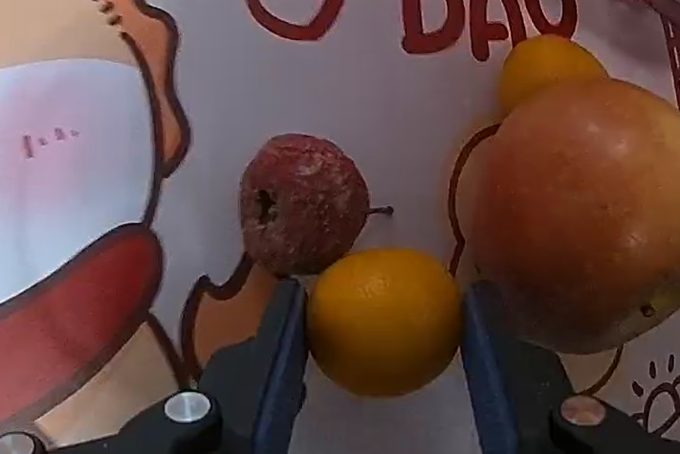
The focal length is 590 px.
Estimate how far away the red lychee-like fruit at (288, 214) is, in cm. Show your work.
True size ≈ 3.3 cm
Opposite edges: (247, 255), (348, 156)
Size in the image = √((348 − 247)² + (255 − 156)²) = 141 px
Distance from the camera = focal length × true size / size in the image = 590 × 3.3 / 141 = 13.8 cm
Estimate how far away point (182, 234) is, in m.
0.144
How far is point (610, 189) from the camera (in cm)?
11.6
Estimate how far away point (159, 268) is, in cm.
14.0
